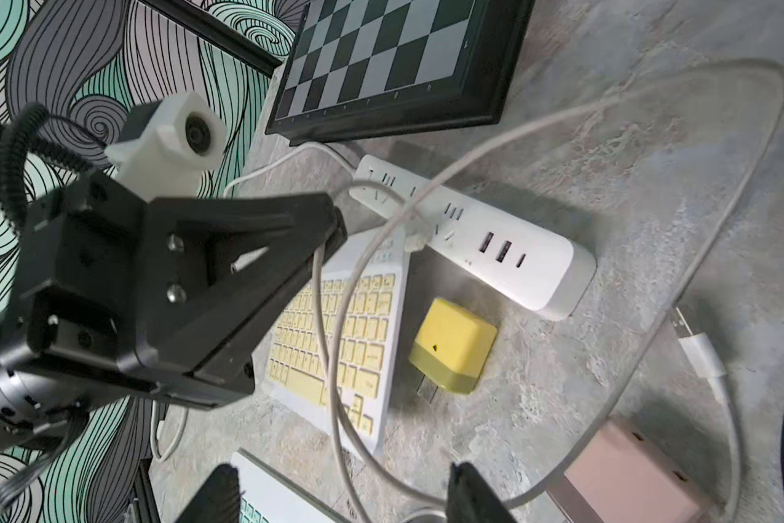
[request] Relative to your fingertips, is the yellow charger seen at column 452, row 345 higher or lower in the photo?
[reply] In the photo, the yellow charger seen at column 452, row 345 appears higher than the fingertips.
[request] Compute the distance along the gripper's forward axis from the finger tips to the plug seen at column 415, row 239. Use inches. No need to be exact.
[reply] Around 8 in forward.
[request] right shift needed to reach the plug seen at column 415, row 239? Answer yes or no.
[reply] yes
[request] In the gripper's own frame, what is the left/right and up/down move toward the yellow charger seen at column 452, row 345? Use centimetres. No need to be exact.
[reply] In the end effector's frame, pointing the fingers straight at the yellow charger seen at column 452, row 345 calls for a shift of 7 cm to the right and 7 cm down.
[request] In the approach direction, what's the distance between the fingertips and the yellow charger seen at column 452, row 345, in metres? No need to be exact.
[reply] Around 0.14 m to go.
